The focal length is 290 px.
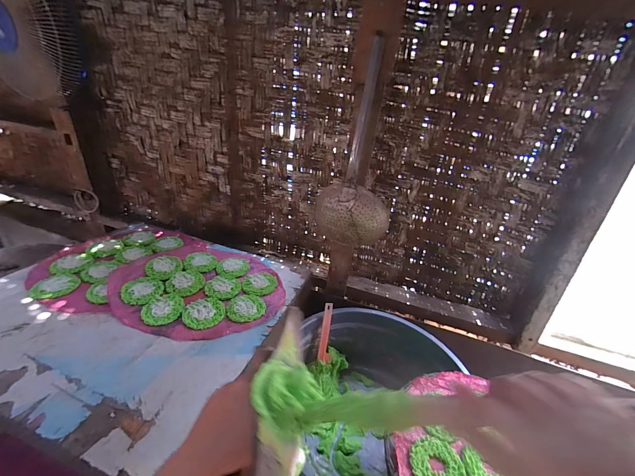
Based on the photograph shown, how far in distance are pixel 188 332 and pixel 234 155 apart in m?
0.569

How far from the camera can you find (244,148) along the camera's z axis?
87.7cm

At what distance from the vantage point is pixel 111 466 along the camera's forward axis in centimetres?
34.1

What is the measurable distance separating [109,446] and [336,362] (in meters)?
0.477

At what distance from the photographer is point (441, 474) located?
421 millimetres

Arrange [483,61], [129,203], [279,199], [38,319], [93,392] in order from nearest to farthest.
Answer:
[93,392] < [38,319] < [483,61] < [279,199] < [129,203]

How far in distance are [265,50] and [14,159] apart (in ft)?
4.113

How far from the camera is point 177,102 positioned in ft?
2.904

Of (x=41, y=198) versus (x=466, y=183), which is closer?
(x=466, y=183)

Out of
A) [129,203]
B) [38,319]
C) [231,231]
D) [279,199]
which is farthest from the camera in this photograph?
[129,203]

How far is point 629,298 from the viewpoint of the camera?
1.081m

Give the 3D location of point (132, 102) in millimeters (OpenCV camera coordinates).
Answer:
(-601, -441, 927)

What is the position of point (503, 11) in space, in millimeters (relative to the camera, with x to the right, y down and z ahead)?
(392, -476, 601)

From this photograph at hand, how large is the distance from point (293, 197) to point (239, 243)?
30.2 centimetres

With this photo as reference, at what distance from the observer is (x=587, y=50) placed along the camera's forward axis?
0.577 m

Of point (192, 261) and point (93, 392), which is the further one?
point (192, 261)

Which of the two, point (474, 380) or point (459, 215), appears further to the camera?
point (459, 215)

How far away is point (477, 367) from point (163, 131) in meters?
1.189

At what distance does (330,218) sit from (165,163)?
68.5cm

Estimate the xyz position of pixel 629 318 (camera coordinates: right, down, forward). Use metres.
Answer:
(1.154, 0.297, 1.058)

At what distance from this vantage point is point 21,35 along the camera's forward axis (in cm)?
76.6

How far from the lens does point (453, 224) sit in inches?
31.36

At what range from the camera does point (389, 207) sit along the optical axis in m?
0.834
